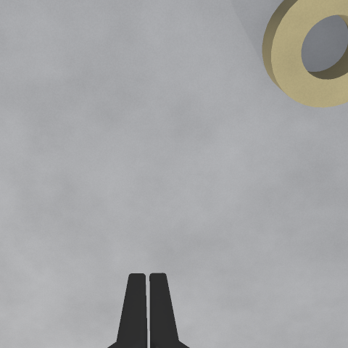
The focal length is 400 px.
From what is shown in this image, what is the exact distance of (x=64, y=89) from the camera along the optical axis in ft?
0.759

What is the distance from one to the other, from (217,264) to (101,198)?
98mm

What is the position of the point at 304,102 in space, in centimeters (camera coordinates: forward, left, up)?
(22.3, -7.0, 3.9)

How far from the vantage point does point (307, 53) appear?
230mm

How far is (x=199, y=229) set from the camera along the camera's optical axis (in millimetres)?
279

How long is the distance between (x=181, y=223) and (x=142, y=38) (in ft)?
0.408

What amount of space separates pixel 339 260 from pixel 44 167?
217 millimetres

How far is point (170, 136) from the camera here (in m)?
0.248

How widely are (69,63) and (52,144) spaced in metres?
0.052

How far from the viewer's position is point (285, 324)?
0.323 m

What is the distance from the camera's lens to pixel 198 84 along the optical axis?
0.768 ft

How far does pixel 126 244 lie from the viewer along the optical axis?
282mm

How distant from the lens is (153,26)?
0.219 metres

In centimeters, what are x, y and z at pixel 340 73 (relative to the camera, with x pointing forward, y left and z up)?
(22.0, -8.9, 5.4)

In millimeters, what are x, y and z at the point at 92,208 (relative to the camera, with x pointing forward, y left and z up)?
(268, 55, -23)

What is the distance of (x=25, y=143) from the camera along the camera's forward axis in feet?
0.803
